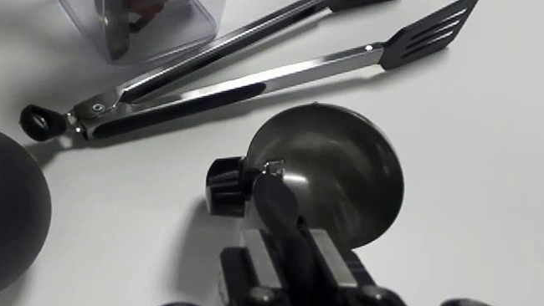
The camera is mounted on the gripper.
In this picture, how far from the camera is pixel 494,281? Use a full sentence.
The distance between the camera and pixel 494,281 comes out to 36.7 centimetres.

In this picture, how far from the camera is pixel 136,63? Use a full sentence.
The distance between the camera and pixel 136,63 comes out to 40.5 centimetres.

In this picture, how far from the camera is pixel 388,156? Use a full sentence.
The distance between the camera and pixel 388,156 comes out to 32.0 centimetres.

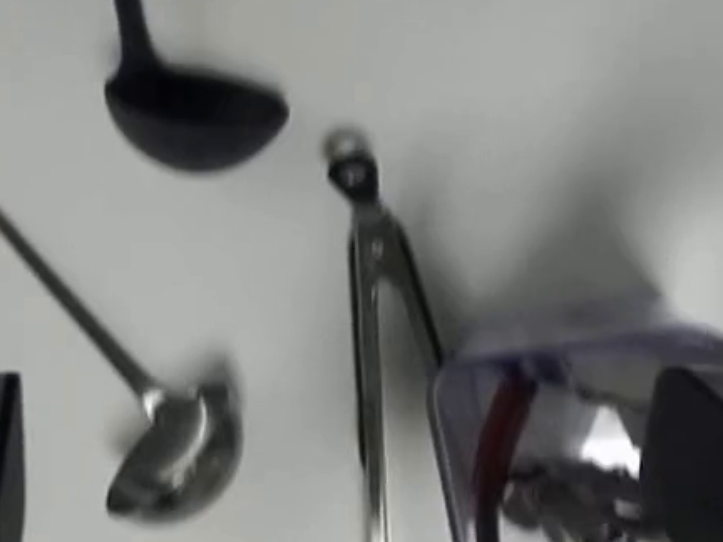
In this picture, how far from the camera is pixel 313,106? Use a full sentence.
The distance between the camera and pixel 313,106 comes out to 59.7 centimetres.

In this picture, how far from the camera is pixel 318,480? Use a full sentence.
The distance between the camera and pixel 318,480 comes out to 61.6 centimetres.

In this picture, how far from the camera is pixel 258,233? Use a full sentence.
The distance between the camera and pixel 258,233 comes out to 60.6 centimetres.

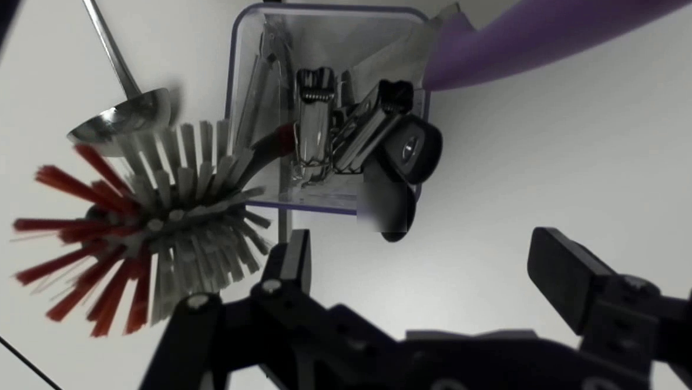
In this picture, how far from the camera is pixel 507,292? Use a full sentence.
The distance between the camera and pixel 507,292 comes out to 36.1 centimetres.

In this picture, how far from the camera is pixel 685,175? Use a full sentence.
The distance between the camera and pixel 685,175 comes out to 34.5 centimetres.

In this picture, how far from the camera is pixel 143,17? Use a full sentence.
The distance between the camera and pixel 143,17 comes out to 38.9 centimetres.

